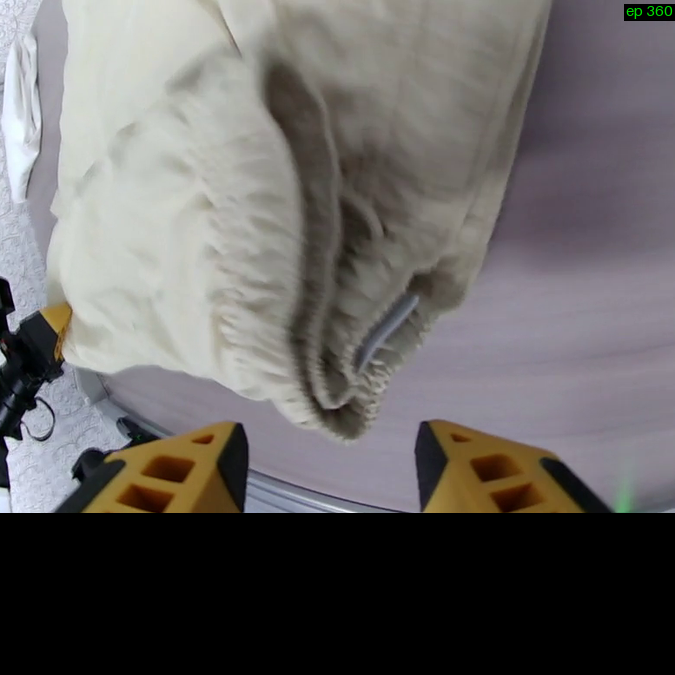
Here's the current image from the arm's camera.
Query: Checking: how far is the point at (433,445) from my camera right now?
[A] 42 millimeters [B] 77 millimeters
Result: [B]
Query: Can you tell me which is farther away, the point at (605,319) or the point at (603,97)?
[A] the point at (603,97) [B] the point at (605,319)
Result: [B]
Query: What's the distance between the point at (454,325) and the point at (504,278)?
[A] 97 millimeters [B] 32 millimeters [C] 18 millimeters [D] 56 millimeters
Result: [B]
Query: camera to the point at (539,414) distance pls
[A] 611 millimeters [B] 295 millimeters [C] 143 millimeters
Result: [C]
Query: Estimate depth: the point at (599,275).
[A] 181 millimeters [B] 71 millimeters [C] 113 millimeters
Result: [C]
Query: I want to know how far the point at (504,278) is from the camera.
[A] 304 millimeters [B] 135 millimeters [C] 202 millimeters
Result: [B]
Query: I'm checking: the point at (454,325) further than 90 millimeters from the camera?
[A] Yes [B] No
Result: [A]
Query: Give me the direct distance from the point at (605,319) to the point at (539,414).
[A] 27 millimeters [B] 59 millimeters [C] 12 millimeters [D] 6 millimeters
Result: [B]
